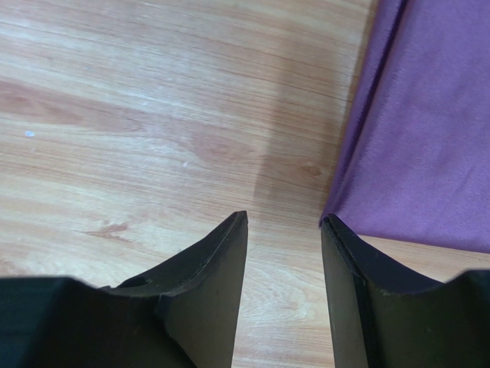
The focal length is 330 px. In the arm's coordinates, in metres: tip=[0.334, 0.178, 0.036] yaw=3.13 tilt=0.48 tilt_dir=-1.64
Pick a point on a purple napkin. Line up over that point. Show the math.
Purple napkin: at (475, 167)
Where the gripper would land: (282, 200)
Gap right in the image ≈ 0.095 m
Gap up in the image ≈ 0.017 m
Image right, in the arm's axes = (cos(yaw), sin(yaw)) = (cos(3.13), sin(3.13)) = (-1.000, 0.012)
Image up, in the arm's axes = (-sin(yaw), cos(yaw)) = (-0.012, -1.000)
Move = gap right · image right + gap up · image up = 0.095 · (-1.000, 0.012) + 0.017 · (-0.012, -1.000) = (-0.095, -0.016) m
Goal = tip + move = (0.334, 0.178) + (-0.095, -0.016) = (0.239, 0.162) m
Length of the move = √((-0.095)² + (-0.016)²) = 0.096 m
Lined up already (within 0.02 m)? 0.096 ≥ 0.02, so no
